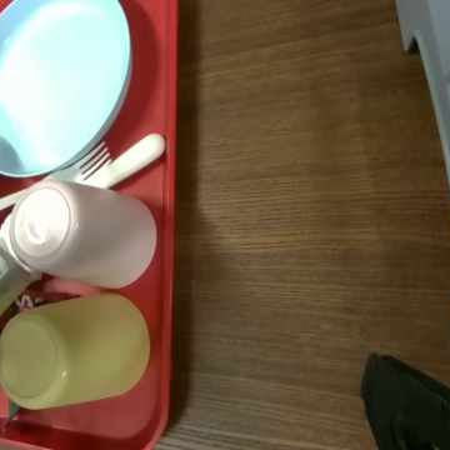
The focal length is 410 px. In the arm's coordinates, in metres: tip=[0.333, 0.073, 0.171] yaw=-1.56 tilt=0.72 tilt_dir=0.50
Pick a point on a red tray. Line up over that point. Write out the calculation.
Red tray: pixel (120, 423)
Going straight down, the gripper lands at: (284, 328)
Offset right in the image: about -0.119 m
Offset up in the image: about -0.071 m
Image right, in the arm's axes = (cos(yaw), sin(yaw)) = (cos(-1.56), sin(-1.56)) = (0.011, -1.000)
Image up, in the arm's axes = (-sin(yaw), cos(yaw)) = (1.000, 0.011)
Move = offset right * image right + offset up * image up = -0.119 * (0.011, -1.000) + (-0.071) * (1.000, 0.011) = (-0.072, 0.118) m
Goal = tip + move = (0.333, 0.073) + (-0.072, 0.118) = (0.261, 0.191) m
Length of the move = sqrt((-0.072)^2 + 0.118^2) = 0.138 m
Lined up already (within 0.02 m)? 0.138 >= 0.02, so no
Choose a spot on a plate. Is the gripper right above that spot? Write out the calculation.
Plate: pixel (48, 81)
Going straight down, the gripper lands at: (284, 328)
Offset right in the image: about -0.205 m
Offset up in the image: about 0.215 m
Image right, in the arm's axes = (cos(yaw), sin(yaw)) = (cos(-1.56), sin(-1.56)) = (0.011, -1.000)
Image up, in the arm's axes = (-sin(yaw), cos(yaw)) = (1.000, 0.011)
Move = offset right * image right + offset up * image up = -0.205 * (0.011, -1.000) + 0.215 * (1.000, 0.011) = (0.213, 0.207) m
Goal = tip + move = (0.333, 0.073) + (0.213, 0.207) = (0.546, 0.280) m
Length of the move = sqrt(0.213^2 + 0.207^2) = 0.297 m
Lined up (within 0.02 m)? 0.297 >= 0.02, so no
